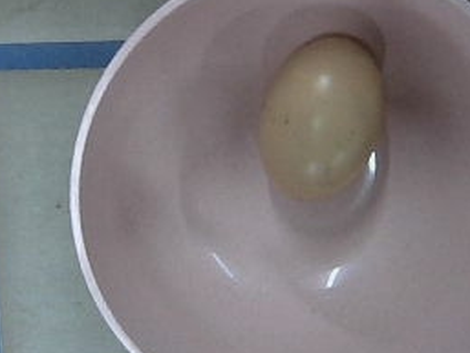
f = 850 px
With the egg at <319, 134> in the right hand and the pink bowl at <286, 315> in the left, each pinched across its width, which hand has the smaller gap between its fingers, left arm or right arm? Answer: Right arm.
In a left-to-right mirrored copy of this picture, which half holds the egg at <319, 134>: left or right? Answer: Left.
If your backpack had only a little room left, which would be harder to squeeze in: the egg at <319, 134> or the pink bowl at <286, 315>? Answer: The pink bowl.
